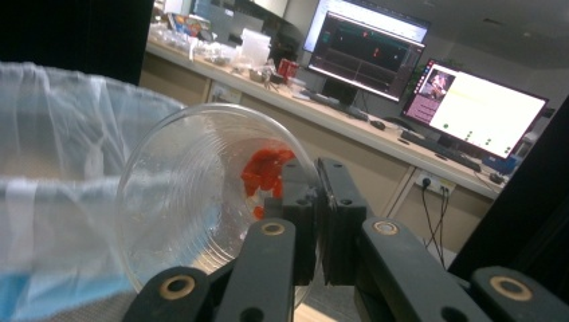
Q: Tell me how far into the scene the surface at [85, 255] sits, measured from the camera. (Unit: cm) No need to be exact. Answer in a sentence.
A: From where the picture was taken, the surface at [85, 255] is about 18 centimetres away.
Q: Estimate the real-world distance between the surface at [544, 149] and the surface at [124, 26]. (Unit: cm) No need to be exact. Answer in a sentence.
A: Between the surface at [544, 149] and the surface at [124, 26], the distance is 156 centimetres.
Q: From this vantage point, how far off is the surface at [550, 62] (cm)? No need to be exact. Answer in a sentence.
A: The distance between the lens and the surface at [550, 62] is 307 centimetres.
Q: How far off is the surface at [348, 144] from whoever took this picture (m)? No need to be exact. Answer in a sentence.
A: Relative to the camera, the surface at [348, 144] sits at a depth of 1.49 metres.
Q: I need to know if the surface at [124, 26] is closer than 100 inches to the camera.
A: Yes
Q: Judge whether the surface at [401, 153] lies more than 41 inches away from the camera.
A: Yes
